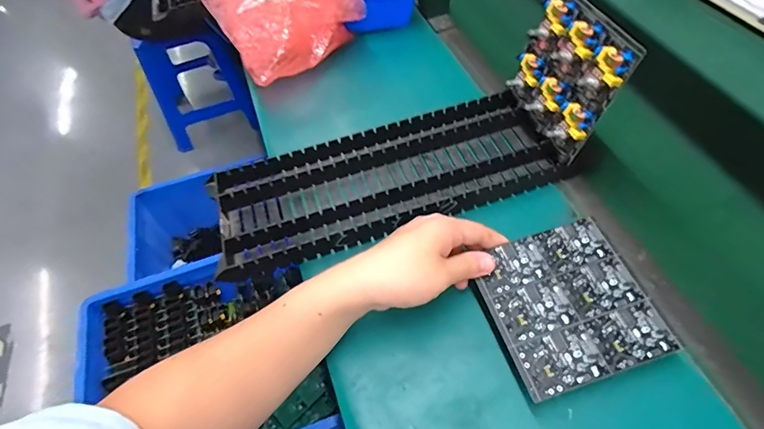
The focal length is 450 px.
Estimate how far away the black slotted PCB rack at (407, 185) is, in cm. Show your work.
Edges: (221, 237), (549, 141)
Real span ≈ 40.4 cm
Apparent span = √((549 - 221)² + (237 - 141)²) = 342 px
Distance = focal length · real span / apparent span = 450 · 40.4 / 342 = 53.2 cm
